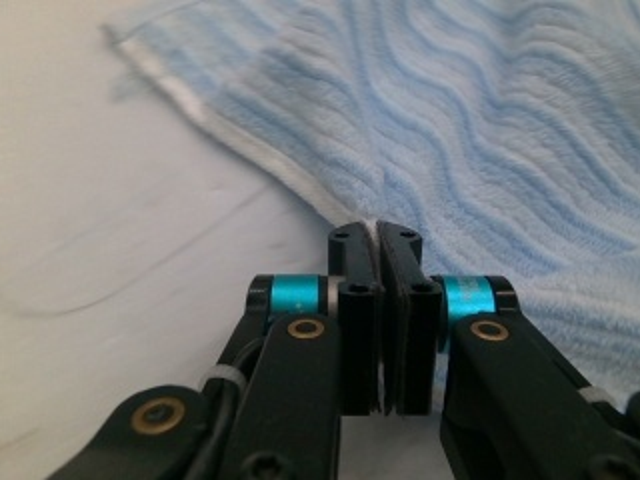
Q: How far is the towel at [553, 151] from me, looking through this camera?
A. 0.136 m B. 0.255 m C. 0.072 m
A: A. 0.136 m
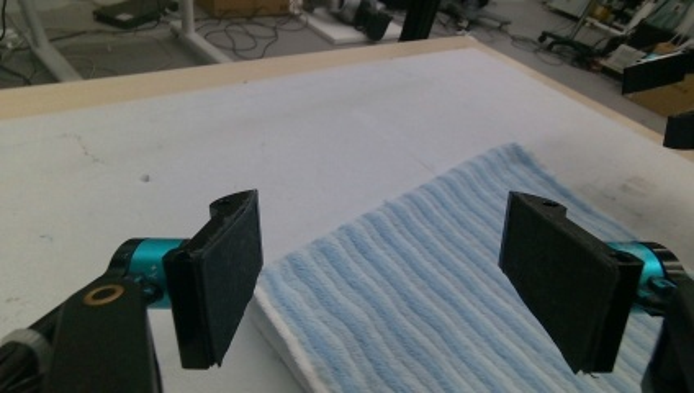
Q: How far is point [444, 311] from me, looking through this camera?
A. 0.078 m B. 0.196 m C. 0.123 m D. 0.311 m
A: B. 0.196 m
